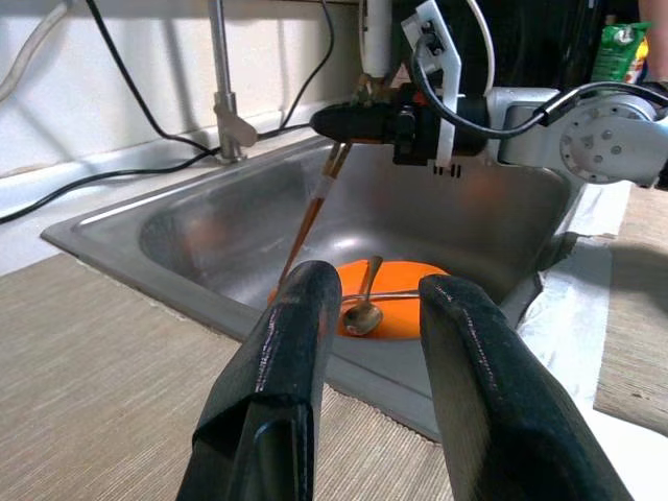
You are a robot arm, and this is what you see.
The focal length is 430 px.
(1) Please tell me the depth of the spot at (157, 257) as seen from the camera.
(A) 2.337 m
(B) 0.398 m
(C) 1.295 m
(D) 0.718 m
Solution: (B)
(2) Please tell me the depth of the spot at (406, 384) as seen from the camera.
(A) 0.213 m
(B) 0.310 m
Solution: (A)
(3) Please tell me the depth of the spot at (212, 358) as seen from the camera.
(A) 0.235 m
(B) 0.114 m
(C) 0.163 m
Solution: (A)
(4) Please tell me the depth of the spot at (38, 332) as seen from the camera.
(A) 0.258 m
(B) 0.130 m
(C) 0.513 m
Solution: (A)
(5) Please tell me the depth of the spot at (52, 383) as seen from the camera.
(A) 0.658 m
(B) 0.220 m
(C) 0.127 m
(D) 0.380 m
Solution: (B)
